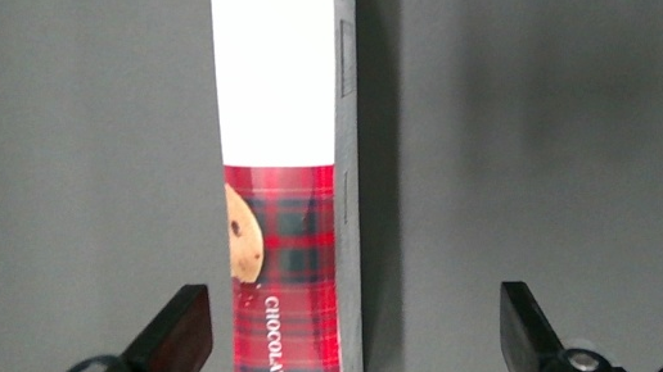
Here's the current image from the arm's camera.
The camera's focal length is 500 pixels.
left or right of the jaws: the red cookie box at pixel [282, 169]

Left.

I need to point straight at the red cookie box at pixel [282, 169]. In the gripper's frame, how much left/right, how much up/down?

Left: 2.2 cm and up: 3.7 cm.

